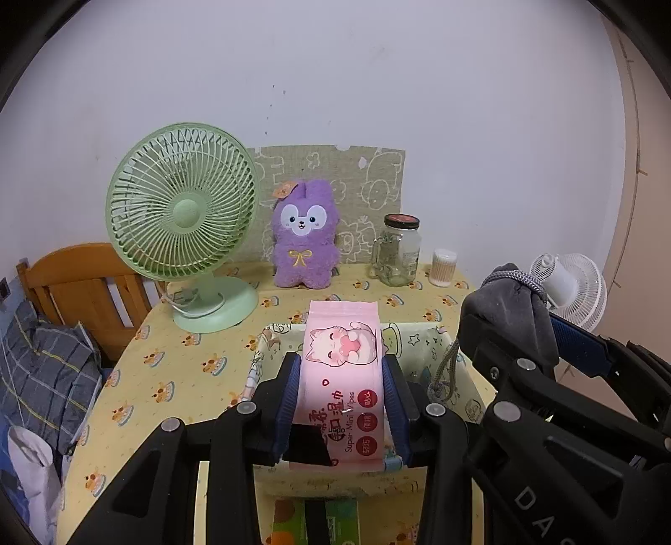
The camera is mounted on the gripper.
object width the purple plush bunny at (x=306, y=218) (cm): 12.0
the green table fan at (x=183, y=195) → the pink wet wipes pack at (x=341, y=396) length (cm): 28.4
